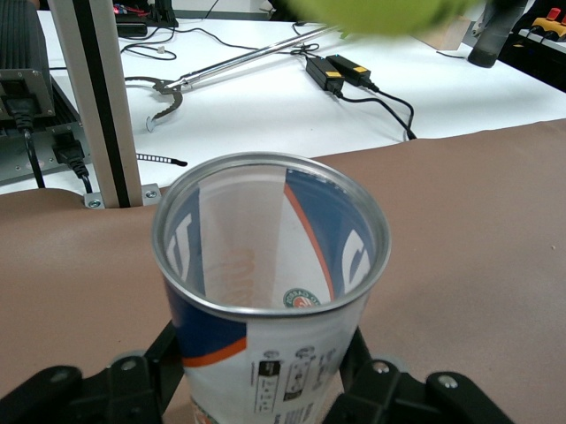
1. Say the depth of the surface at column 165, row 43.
About 76.4 cm.
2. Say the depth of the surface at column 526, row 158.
About 60.6 cm.
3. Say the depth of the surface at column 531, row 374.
About 30.8 cm.
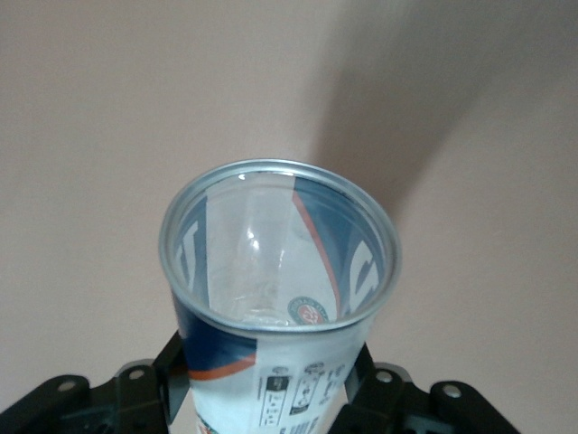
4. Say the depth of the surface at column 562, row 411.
About 31.2 cm.
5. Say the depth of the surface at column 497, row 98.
About 22.3 cm.
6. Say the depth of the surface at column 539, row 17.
About 20.2 cm.
